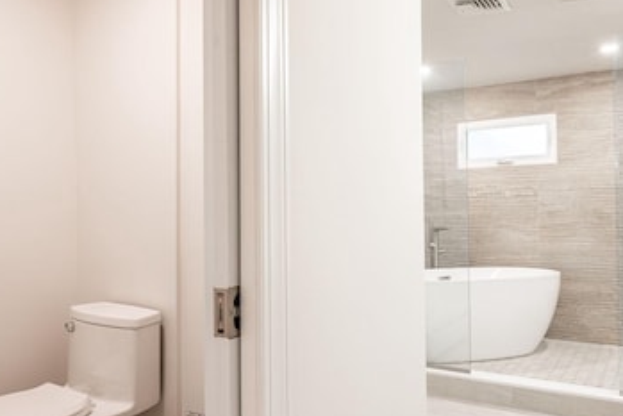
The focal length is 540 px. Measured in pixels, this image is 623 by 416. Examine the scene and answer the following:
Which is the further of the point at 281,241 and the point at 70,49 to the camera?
the point at 70,49

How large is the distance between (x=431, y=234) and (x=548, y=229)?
173cm

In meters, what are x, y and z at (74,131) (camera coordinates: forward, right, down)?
(2.69, -1.13, -0.37)

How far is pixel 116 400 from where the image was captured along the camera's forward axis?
226 cm

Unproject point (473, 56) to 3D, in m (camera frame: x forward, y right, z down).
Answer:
(4.13, 1.26, -1.17)

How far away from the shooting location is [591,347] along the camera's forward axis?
4.36m

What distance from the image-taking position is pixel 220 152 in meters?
1.08

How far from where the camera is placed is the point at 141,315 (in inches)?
91.5

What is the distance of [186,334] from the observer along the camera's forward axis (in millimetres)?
2337

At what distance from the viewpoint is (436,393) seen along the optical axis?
138 inches

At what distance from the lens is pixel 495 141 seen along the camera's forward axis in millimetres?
5022

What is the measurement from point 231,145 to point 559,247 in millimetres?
4323

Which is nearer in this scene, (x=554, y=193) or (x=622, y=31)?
(x=622, y=31)

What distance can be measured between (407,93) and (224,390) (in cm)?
107

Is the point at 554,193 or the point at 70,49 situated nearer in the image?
the point at 70,49

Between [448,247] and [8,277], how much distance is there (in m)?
2.58

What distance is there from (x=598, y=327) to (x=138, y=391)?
3.85 metres

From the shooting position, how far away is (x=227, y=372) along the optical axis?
1.07m

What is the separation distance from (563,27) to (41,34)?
3031 millimetres

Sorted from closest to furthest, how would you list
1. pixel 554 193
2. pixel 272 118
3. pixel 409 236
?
pixel 272 118
pixel 409 236
pixel 554 193

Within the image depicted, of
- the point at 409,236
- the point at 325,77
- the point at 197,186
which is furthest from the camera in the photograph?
the point at 197,186

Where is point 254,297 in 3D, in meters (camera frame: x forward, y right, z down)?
(1.05, -0.11, 0.17)

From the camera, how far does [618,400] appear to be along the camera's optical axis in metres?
2.92
